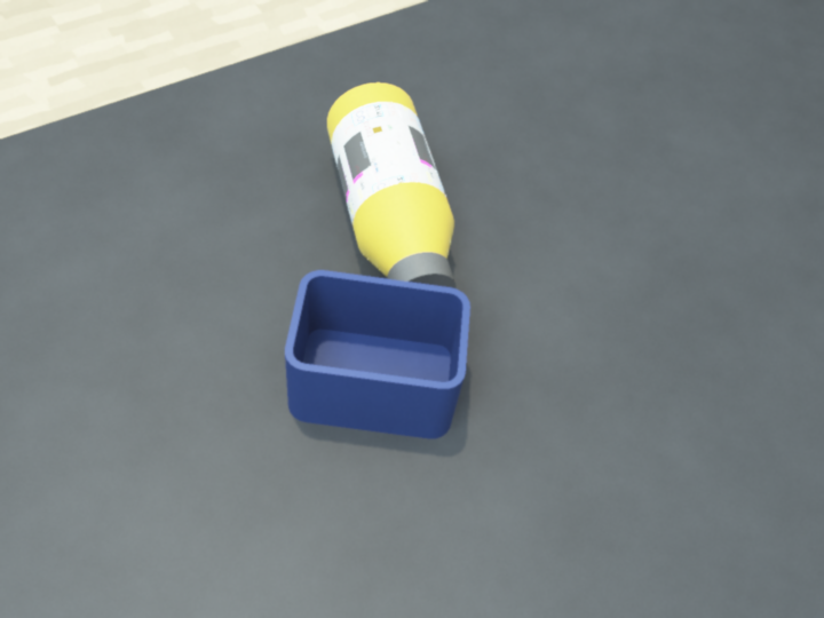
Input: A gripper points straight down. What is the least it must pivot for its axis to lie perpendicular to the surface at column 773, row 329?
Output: 0 degrees
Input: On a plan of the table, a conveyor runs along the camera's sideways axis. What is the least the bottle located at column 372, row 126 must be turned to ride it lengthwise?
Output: 76 degrees
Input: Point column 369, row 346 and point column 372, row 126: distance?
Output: 11 centimeters
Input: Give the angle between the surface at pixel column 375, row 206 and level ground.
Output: 40 degrees
